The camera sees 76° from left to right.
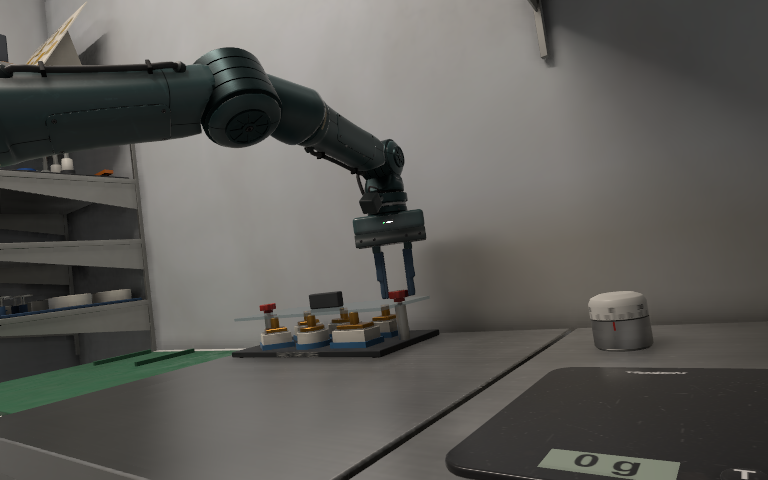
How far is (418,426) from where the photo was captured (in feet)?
1.274

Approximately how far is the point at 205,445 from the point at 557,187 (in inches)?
23.14

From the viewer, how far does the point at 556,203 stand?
2.445 ft

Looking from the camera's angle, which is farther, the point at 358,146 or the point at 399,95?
the point at 399,95

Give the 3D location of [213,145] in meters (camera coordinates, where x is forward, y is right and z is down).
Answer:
(1.246, -0.434, -0.241)

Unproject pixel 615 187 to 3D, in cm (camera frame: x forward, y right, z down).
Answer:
(69.6, 32.9, -7.5)

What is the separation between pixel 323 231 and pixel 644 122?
2.036ft

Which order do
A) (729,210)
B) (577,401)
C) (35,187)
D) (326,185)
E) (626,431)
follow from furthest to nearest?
1. (35,187)
2. (326,185)
3. (729,210)
4. (577,401)
5. (626,431)

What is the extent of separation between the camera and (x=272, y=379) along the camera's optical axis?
0.653 m

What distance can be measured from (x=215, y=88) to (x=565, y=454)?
0.442 meters

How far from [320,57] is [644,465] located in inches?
37.89

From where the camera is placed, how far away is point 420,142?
884 mm

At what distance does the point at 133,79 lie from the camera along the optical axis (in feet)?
1.502

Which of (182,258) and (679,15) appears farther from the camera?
(182,258)

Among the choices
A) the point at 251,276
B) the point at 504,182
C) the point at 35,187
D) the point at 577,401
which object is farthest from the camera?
the point at 35,187

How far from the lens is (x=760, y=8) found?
59.4cm

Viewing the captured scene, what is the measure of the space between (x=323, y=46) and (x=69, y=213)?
128.9 centimetres

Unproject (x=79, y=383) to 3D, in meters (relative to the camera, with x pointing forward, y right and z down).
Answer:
(0.931, -0.579, 0.273)

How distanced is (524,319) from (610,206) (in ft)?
0.711

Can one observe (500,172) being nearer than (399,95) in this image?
Yes

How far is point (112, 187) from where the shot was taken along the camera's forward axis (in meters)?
1.406

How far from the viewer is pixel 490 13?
79.8 cm

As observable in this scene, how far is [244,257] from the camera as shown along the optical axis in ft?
3.897
